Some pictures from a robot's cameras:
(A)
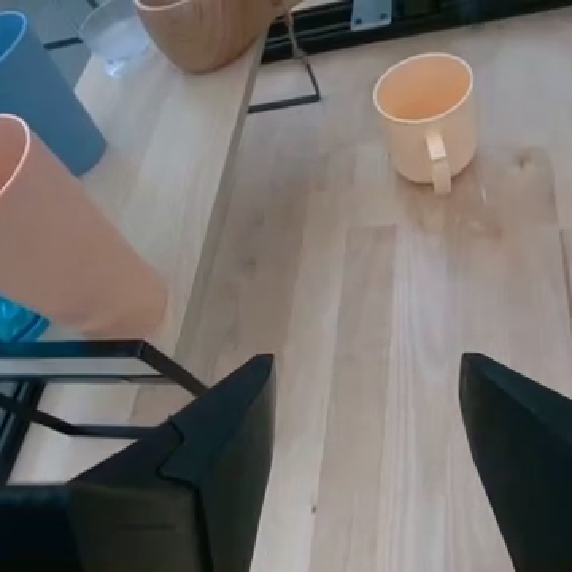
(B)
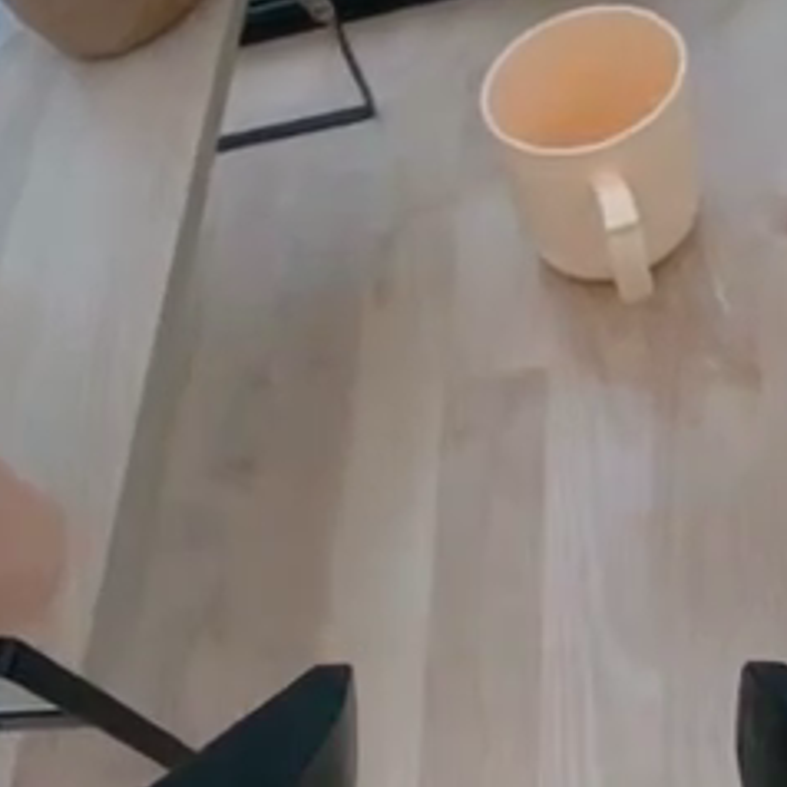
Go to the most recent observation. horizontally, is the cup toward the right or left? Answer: right
